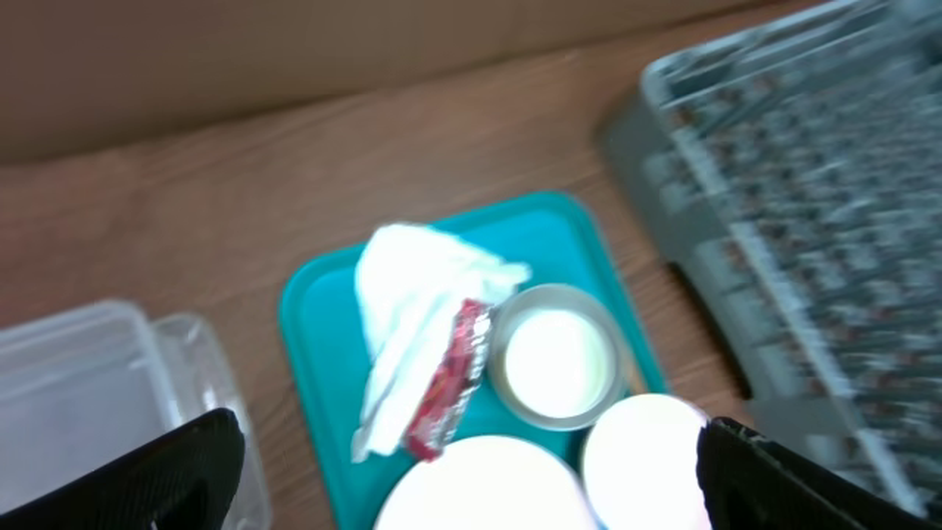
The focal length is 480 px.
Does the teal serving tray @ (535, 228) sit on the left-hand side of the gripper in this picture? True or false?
false
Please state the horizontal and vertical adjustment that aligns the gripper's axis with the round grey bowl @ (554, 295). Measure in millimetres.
To line the gripper up with the round grey bowl @ (554, 295) in its own frame, it should move 69 mm to the right and 129 mm down.
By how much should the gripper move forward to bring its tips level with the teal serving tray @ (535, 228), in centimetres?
I'd say 36.9 cm.
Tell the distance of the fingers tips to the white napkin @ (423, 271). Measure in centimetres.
I estimate 34.0 cm.
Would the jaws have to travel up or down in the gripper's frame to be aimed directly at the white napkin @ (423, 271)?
To aim directly at the white napkin @ (423, 271), the end effector must shift, in its own frame, down.
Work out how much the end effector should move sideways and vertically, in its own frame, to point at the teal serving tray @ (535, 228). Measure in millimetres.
Go 60 mm to the right and 102 mm down.
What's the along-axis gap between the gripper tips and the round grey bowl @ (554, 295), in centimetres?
That'd be 28.5 cm.
